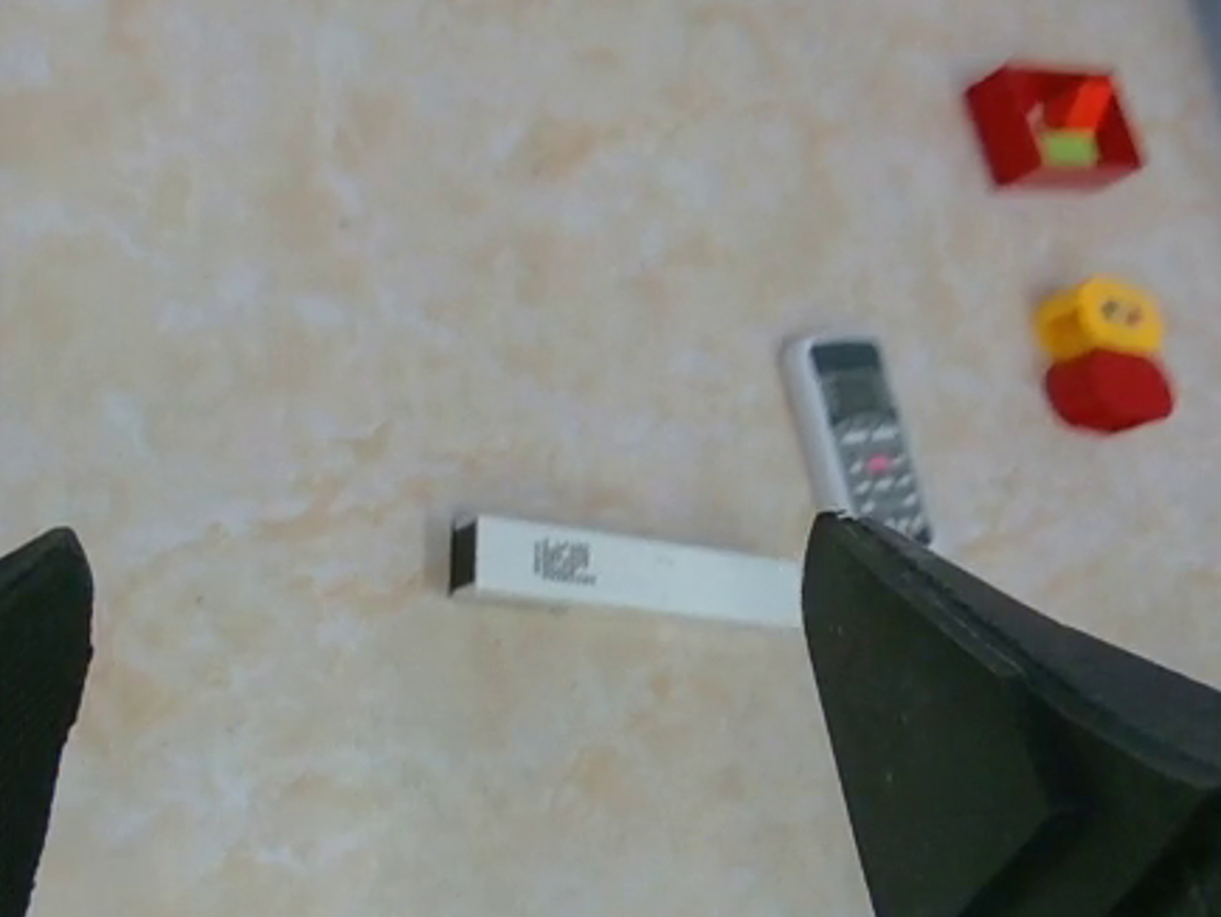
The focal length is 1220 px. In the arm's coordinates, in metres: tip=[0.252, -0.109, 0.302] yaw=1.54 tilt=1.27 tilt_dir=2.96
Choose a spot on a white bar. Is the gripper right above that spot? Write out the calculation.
White bar: pixel (521, 561)
Going straight down, the gripper lands at: (86, 743)
Offset right in the picture ≈ 0.149 m
Offset up in the picture ≈ 0.070 m
Picture right, in the arm's axes = (cos(yaw), sin(yaw)) = (cos(1.54), sin(1.54)) = (0.031, 1.000)
Picture up, in the arm's axes = (-sin(yaw), cos(yaw)) = (-1.000, 0.031)
Move = offset right × picture right + offset up × picture up = 0.149 × (0.031, 1.000) + 0.070 × (-1.000, 0.031) = (-0.065, 0.151) m
New position = tip + move = (0.252, -0.109) + (-0.065, 0.151) = (0.187, 0.042) m
Distance to move = √((-0.065)² + 0.151²) = 0.164 m
Lined up (within 0.02 m)? 0.164 ≥ 0.02, so no
